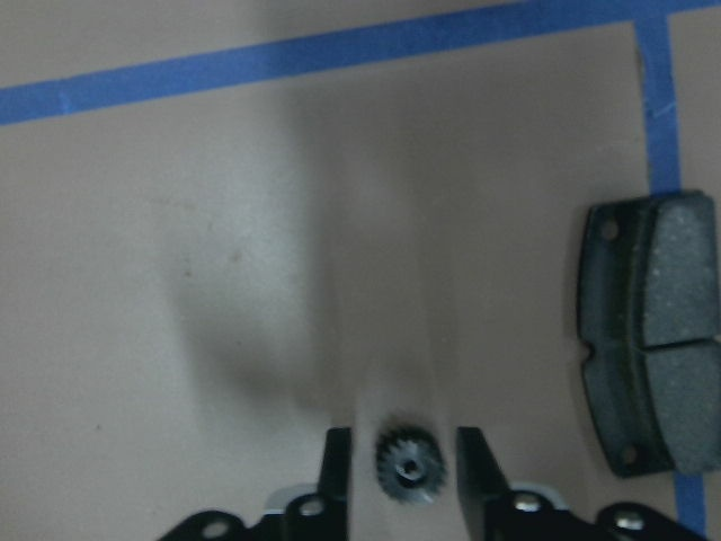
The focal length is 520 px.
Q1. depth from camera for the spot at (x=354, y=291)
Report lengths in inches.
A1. Maybe 6.4 inches.

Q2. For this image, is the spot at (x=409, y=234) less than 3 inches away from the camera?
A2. no

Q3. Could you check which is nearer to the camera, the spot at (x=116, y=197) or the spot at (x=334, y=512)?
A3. Going with the spot at (x=334, y=512).

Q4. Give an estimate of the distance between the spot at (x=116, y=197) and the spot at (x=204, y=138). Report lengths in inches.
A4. About 1.2 inches.

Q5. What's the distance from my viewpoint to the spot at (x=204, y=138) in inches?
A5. Estimated at 6.0 inches.

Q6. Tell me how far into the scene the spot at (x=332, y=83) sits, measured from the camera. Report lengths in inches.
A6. About 6.0 inches from the camera.

